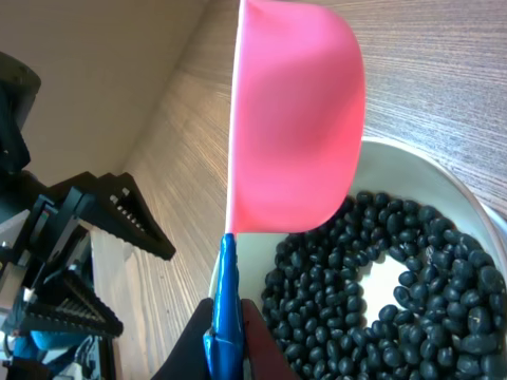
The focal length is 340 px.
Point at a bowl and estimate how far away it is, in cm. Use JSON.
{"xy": [397, 170], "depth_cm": 18.7}
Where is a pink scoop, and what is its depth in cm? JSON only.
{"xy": [297, 115], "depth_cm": 9.4}
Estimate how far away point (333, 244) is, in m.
0.224
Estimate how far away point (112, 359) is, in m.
0.563
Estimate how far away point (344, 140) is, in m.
0.098
